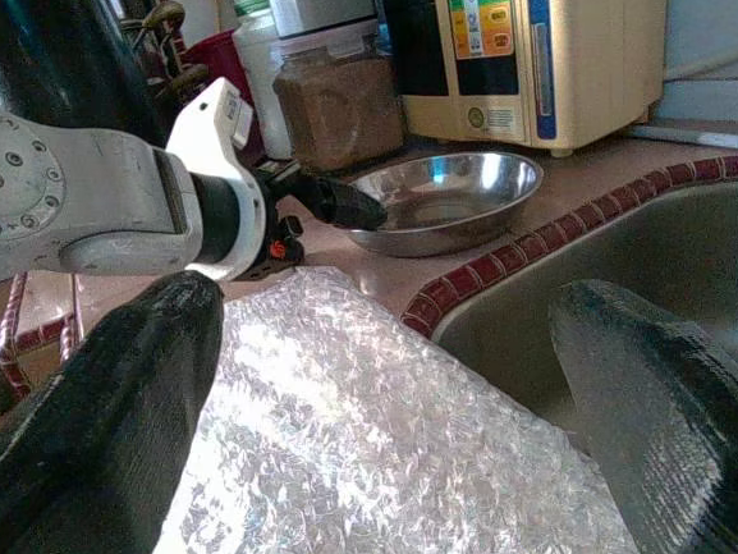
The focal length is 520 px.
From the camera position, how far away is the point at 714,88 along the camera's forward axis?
0.45 m

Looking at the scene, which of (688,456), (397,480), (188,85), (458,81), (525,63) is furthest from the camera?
(188,85)

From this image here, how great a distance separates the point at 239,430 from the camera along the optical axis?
183 millimetres

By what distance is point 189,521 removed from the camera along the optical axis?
0.15 m

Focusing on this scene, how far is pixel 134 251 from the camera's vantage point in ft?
0.73

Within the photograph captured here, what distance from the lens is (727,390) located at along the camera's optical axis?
0.06m

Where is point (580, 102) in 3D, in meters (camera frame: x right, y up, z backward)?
(0.166, 0.137, -0.400)

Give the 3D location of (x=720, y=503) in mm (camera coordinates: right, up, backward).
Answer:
(40, -26, -58)

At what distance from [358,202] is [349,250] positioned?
0.187 feet

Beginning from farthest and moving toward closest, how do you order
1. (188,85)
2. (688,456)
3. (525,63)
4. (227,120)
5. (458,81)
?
(188,85) > (458,81) > (525,63) > (227,120) > (688,456)

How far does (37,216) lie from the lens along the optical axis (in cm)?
18.4

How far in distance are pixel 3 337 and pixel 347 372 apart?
34.2cm

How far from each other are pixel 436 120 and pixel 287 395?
41.1 centimetres

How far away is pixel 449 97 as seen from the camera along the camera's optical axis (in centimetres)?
49.6

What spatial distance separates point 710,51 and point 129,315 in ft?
1.76

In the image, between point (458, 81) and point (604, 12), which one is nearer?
point (604, 12)

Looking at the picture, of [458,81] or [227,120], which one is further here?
[458,81]

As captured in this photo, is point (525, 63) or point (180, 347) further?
point (525, 63)

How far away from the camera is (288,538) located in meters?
0.14

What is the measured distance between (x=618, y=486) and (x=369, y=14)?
556mm

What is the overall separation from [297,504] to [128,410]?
0.10m

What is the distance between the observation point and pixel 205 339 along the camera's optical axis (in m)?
0.09

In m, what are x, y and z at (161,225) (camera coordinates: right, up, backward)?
(-0.095, 0.023, -0.229)
